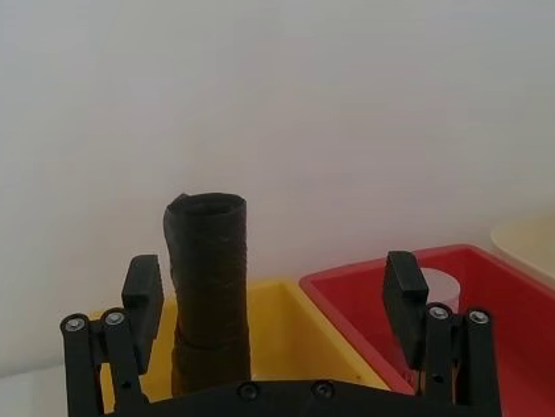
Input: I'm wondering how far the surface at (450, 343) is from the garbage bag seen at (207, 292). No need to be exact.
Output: about 17 centimeters
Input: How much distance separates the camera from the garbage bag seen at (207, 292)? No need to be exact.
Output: about 29 centimeters
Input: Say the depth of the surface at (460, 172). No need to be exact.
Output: about 53 centimeters
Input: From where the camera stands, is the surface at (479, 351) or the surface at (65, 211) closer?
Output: the surface at (479, 351)
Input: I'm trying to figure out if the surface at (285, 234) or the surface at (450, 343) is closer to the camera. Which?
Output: the surface at (450, 343)
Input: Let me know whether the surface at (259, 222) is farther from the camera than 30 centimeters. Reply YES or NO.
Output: YES
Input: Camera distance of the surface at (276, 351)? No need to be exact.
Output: about 46 centimeters
